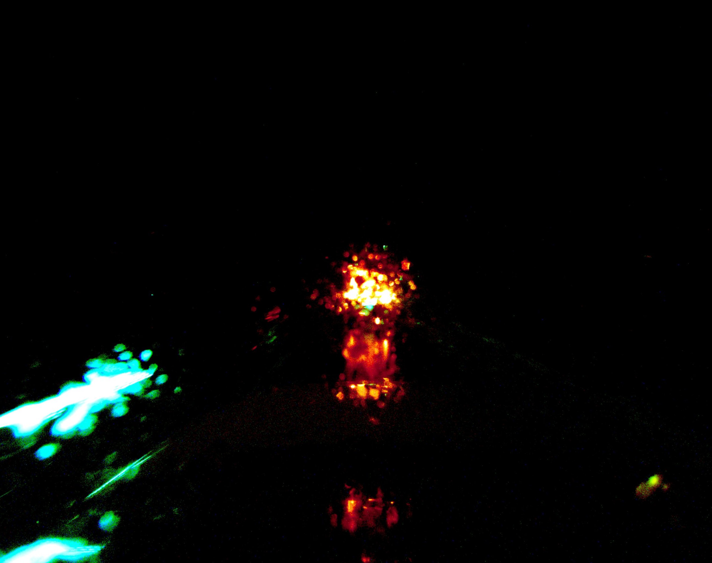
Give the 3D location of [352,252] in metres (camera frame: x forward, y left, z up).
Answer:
(62.57, 2.14, 6.41)

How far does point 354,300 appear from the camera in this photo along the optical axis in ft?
35.2

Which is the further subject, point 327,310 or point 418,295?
point 418,295

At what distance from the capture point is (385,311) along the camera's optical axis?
1065 cm

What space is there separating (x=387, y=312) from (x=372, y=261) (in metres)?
51.0

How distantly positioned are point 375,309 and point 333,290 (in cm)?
3728

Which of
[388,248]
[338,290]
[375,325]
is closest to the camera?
[375,325]

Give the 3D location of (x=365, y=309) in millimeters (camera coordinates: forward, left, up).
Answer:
(10628, -192, -1185)

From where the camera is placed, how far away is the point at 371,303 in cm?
1066

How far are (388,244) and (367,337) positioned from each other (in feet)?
169

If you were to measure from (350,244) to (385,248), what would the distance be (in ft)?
27.0

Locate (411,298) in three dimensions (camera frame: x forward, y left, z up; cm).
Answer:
(2071, -394, -139)

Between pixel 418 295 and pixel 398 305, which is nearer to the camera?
pixel 398 305

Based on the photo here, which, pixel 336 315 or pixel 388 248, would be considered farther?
pixel 388 248

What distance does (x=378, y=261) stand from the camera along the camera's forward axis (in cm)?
6120

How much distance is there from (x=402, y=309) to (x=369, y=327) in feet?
10.7

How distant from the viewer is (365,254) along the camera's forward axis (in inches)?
2438

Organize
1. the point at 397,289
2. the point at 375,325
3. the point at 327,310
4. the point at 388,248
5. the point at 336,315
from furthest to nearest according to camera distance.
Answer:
the point at 388,248, the point at 397,289, the point at 327,310, the point at 336,315, the point at 375,325

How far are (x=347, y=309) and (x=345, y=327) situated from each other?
71.0 inches

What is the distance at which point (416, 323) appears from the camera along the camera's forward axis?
360 inches

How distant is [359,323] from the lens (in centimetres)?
1041

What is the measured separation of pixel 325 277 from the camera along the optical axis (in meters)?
62.5

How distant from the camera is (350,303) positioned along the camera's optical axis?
35.3 feet
